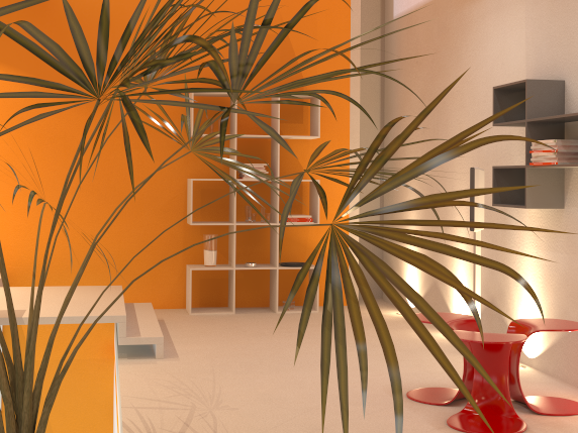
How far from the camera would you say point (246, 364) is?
594 cm

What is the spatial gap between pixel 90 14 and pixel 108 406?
11.8 feet

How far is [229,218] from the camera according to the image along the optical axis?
27.4 feet

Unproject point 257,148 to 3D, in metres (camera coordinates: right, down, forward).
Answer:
(-0.30, -0.64, 8.49)

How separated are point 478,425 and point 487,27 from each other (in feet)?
10.6

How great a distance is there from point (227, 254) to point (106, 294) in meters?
1.65

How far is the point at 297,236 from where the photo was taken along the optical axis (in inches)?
339

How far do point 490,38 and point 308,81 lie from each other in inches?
162

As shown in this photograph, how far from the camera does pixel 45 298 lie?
6.81m

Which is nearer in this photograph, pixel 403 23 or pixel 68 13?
pixel 68 13

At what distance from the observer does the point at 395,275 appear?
2.27 meters

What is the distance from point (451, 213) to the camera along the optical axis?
7316 millimetres

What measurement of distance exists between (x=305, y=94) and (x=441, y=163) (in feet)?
2.54

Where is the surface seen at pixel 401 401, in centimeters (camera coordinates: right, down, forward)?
(26, 42, 208)

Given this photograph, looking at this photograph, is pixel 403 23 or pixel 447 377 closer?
pixel 447 377

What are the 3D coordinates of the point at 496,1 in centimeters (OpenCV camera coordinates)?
(150, -156, 642)

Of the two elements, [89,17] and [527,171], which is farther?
[89,17]

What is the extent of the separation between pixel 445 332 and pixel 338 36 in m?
6.75

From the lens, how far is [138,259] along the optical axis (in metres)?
8.31

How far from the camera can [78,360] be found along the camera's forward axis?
824 centimetres

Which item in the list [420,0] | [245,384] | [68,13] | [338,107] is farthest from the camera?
[338,107]

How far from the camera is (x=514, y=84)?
5.60 m

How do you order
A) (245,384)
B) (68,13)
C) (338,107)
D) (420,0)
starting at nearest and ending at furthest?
(68,13) < (245,384) < (420,0) < (338,107)
